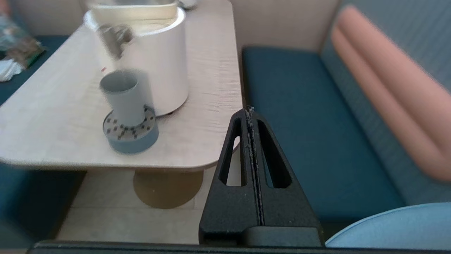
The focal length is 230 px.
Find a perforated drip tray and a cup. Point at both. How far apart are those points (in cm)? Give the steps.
Perforated drip tray: pixel (130, 138), depth ~ 50.5 cm
Cup: pixel (129, 105), depth ~ 47.5 cm
Difference across the image ~ 7.2 cm
Depth difference = 50.5 - 47.5 = 3.0 cm
Total distance = sqrt(difference across the image**2 + depth difference**2) = sqrt(7.2**2 + 3.0**2) = 7.8 cm
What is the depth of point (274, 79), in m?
1.307
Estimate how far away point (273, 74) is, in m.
1.340
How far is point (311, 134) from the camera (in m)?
1.031
